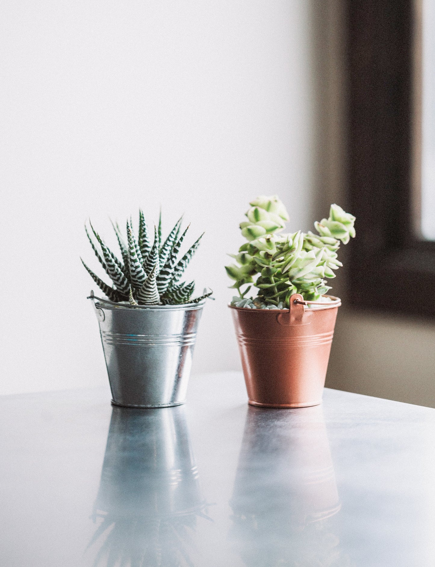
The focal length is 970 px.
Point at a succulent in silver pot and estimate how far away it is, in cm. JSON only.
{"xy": [147, 314], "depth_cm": 63.1}
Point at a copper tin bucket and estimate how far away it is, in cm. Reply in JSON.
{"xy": [286, 351], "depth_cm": 63.6}
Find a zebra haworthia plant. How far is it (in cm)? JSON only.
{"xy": [145, 266], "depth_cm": 65.9}
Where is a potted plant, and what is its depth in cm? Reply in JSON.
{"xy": [285, 303], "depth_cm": 63.9}
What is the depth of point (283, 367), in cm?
63.9
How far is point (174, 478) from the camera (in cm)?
51.9
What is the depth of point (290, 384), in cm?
64.5
